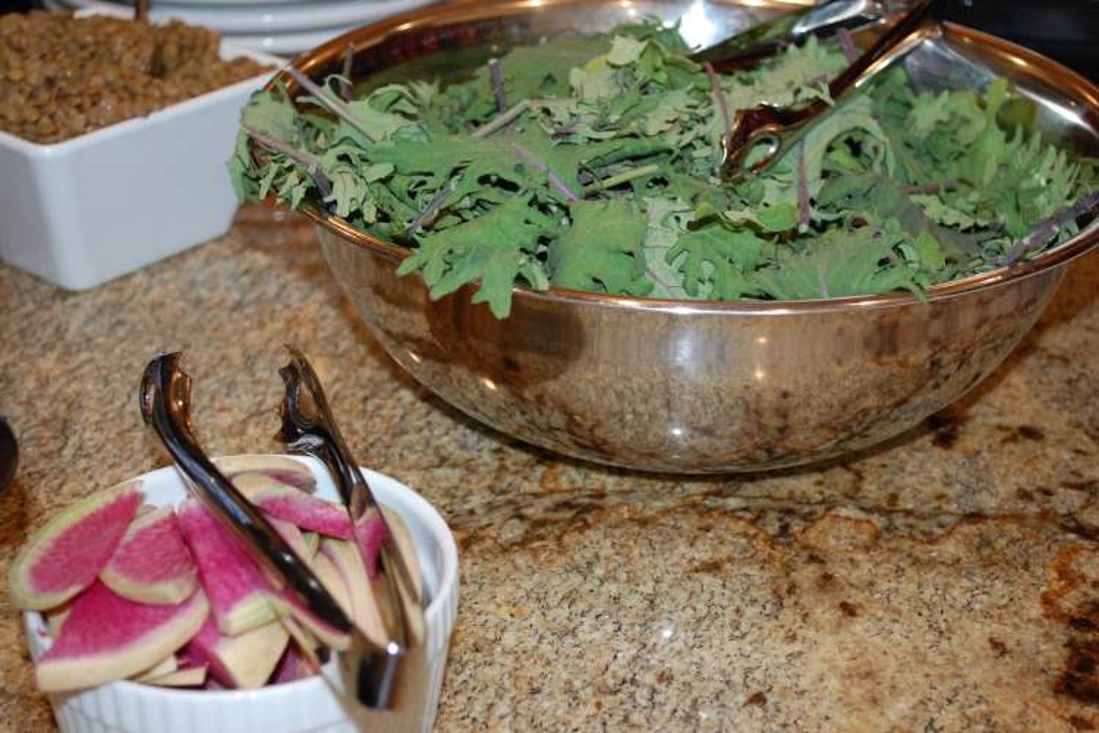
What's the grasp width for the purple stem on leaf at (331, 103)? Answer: Width-wise, the purple stem on leaf at (331, 103) comes in at 0.2 inches.
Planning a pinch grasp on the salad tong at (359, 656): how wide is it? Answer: From the image, the width of the salad tong at (359, 656) is estimated at 1.6 inches.
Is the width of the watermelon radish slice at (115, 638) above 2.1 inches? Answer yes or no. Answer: no
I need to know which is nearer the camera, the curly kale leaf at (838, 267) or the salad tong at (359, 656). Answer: The curly kale leaf at (838, 267) and the salad tong at (359, 656) differ in depth, and the closer of them is the salad tong.
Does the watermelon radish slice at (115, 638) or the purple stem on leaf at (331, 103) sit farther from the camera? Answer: Out of the watermelon radish slice at (115, 638) and the purple stem on leaf at (331, 103), the one further from the camera is the purple stem on leaf.
